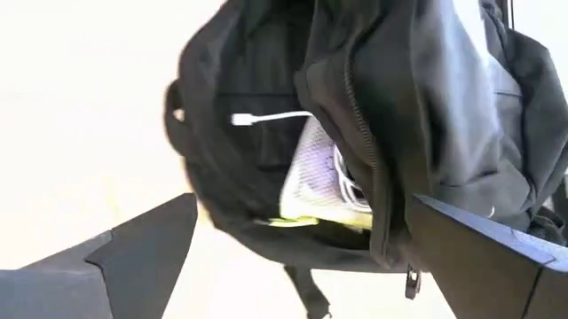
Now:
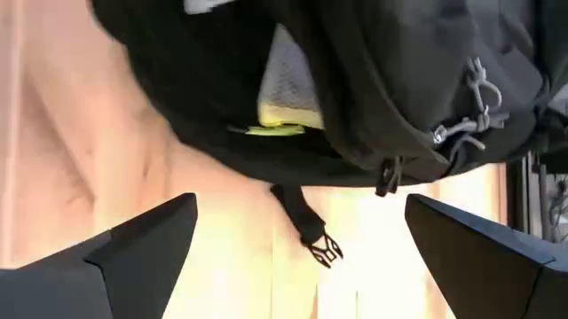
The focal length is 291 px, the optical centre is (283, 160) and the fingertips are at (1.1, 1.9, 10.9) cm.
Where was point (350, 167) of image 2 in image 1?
[355, 255]
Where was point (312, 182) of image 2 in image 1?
[321, 267]
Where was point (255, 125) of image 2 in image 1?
[277, 217]
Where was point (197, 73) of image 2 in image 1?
[235, 174]
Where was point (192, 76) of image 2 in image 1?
[230, 177]
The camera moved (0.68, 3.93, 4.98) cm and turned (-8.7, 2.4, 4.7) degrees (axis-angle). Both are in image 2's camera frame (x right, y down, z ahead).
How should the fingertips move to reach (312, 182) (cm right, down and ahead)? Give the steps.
Same point in image 1: (321, 267)
Lens distortion: small
Corrected for the turn = (321, 267) rotated by (8.7, -2.4, -4.7) degrees = (314, 216)
Parallax in y = 216 - 182 = 34 px
Pixels from centre = 216 - 160 = 56 px
Depth = (focal length × move down - pixels from centre × move ahead) / parallax = (291 × 3.93 - 56 × 4.98) / 34 = (1143.63 - 278.88) / 34 = 864.75 / 34 = 25.4 cm
Right of the camera = (x - centre x) × depth / focal length = (312 - 283) × 25.4 / 291 = 2.5 cm
Down from the camera = (y - centre y) × depth / focal length = (182 - 160) × 25.4 / 291 = 1.9 cm
Offset = (right, down, depth) - fingertips = (2.5, 1.9, 25.4) - (1.1, 1.9, 10.9) = (1.4, 0.0, 14.5) cm
Is that point where the fingertips would close? no
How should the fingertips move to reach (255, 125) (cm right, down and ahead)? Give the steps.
Same point in image 1: (277, 217)
Lens distortion: small
Corrected for the turn = (277, 217) rotated by (8.7, -2.4, -4.7) degrees = (268, 173)
Parallax in y = 173 - 125 = 48 px
Pixels from centre = 173 - 160 = 13 px
Depth = (focal length × move down - pixels from centre × move ahead) / parallax = (291 × 3.93 - 13 × 4.98) / 48 = (1143.63 - 64.74) / 48 = 1078.89 / 48 = 22.5 cm
Right of the camera = (x - centre x) × depth / focal length = (255 - 283) × 22.5 / 291 = -2.2 cm
Down from the camera = (y - centre y) × depth / focal length = (125 - 160) × 22.5 / 291 = -2.7 cm
Offset = (right, down, depth) - fingertips = (-2.2, -2.7, 22.5) - (1.1, 1.9, 10.9) = (-3.3, -4.6, 11.6) cm
Is that point where the fingertips would close? no
